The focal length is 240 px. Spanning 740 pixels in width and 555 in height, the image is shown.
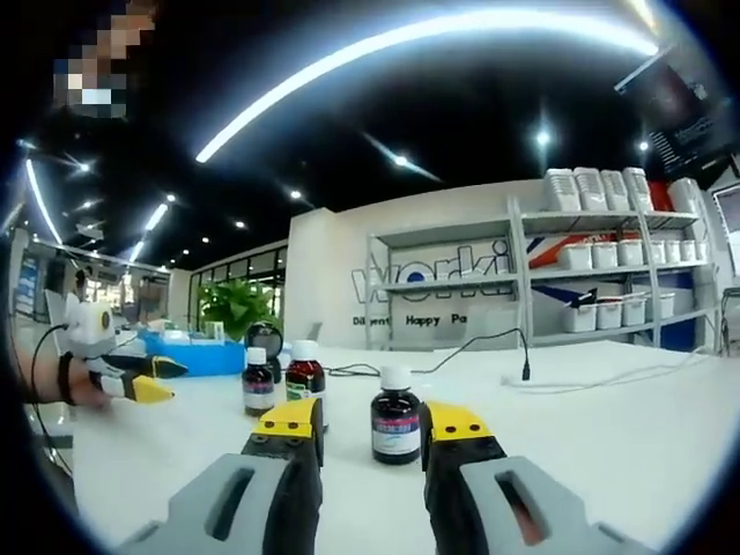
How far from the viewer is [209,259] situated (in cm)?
552.8

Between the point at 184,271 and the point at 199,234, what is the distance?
2569mm

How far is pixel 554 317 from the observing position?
6.837 ft

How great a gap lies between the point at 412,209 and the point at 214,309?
9.032ft

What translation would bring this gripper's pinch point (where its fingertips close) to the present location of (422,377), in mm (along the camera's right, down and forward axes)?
(94, 172, 441)

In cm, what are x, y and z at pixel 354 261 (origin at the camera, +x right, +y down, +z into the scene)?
(-34.3, -31.8, 329.9)

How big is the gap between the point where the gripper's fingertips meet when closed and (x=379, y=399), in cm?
9.5

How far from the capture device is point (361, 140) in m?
2.373

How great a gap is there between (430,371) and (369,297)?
74.77 inches

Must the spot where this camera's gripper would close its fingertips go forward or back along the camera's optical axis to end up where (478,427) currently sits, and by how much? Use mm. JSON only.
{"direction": "back", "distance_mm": 52}

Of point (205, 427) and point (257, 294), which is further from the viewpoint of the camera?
point (257, 294)

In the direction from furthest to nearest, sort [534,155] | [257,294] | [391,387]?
[534,155]
[257,294]
[391,387]

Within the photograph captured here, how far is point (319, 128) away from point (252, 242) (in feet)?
11.700

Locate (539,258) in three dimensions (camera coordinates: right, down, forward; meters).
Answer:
(1.734, -0.293, 2.248)

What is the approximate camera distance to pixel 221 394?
1.126ft

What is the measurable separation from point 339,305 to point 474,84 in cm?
303.7

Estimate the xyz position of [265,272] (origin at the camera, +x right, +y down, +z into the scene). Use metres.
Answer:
(-2.402, -0.275, 4.753)

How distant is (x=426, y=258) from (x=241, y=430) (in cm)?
276.6

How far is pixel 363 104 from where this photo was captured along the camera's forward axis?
185.7 cm

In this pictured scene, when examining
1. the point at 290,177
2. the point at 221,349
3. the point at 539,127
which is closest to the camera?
the point at 221,349

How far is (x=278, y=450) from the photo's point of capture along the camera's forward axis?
6.1cm

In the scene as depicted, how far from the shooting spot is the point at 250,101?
1590 mm

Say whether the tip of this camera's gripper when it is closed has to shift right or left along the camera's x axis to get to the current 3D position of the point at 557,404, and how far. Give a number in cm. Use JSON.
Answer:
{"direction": "right", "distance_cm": 25.7}

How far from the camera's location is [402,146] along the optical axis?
2.444 m

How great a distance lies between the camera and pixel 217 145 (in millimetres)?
1789

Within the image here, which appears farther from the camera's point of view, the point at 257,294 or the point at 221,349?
the point at 257,294
